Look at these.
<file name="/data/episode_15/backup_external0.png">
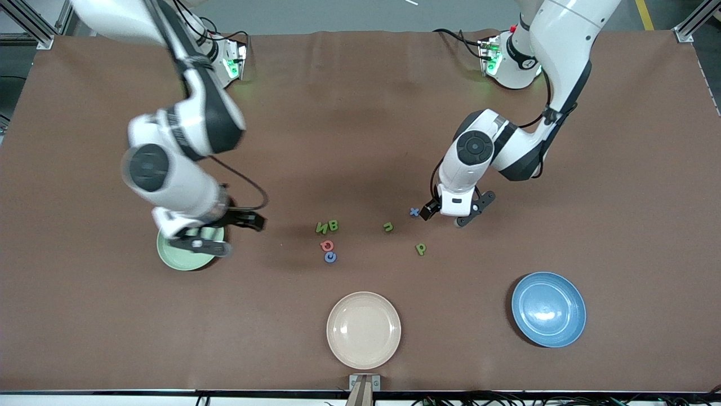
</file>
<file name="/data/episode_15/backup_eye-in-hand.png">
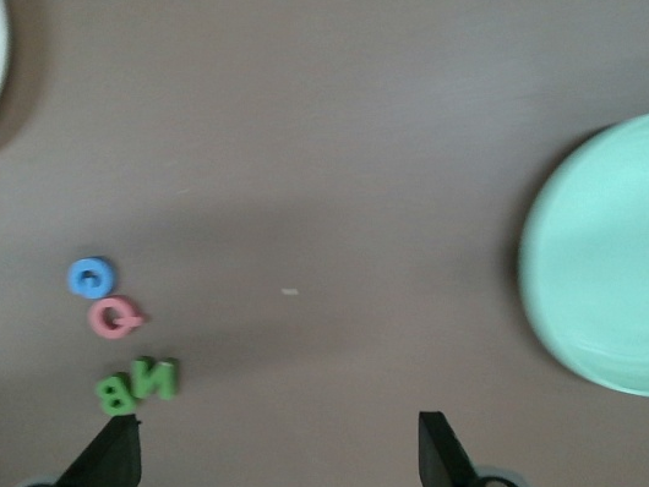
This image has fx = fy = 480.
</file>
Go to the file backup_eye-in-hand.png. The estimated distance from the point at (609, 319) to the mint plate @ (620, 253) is 1.9 inches.
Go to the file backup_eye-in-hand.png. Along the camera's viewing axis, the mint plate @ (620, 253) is 13.5 inches out.
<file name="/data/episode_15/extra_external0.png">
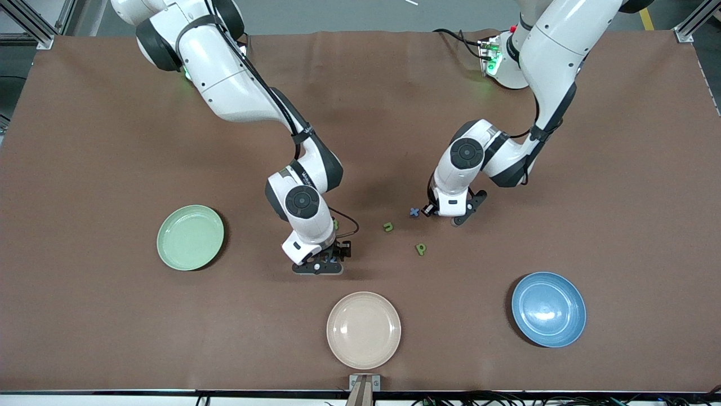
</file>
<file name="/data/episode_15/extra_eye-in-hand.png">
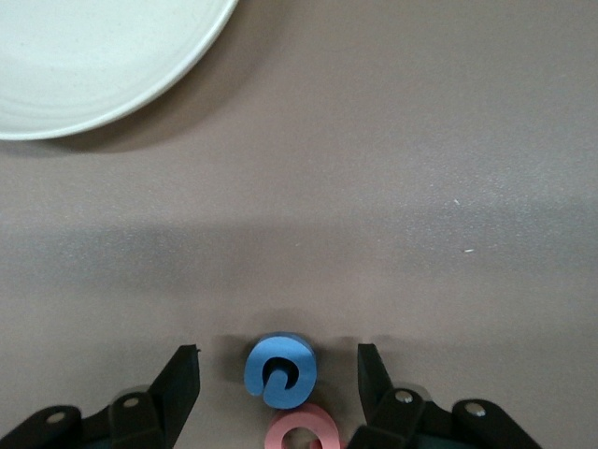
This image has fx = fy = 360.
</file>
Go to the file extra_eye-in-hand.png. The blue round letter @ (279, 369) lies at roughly 6.2 inches from the camera.
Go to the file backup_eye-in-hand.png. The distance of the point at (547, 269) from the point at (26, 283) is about 15.3 inches.
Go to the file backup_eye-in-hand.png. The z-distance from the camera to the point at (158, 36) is 12.9 inches.
